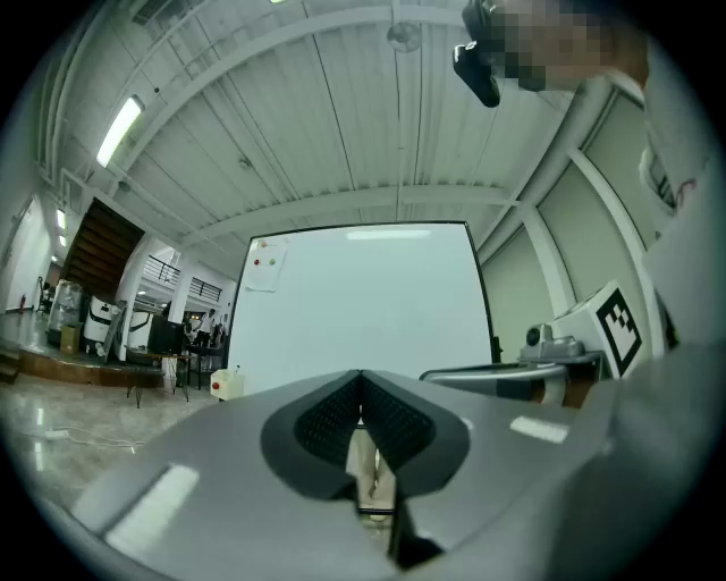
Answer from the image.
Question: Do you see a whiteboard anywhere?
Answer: Yes.

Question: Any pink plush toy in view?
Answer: No.

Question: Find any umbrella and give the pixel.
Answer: Not found.

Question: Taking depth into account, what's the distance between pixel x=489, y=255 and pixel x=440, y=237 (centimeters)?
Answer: 245.1

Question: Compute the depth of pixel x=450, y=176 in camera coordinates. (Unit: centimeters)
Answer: 139.1

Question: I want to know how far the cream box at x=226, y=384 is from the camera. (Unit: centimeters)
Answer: 47.0

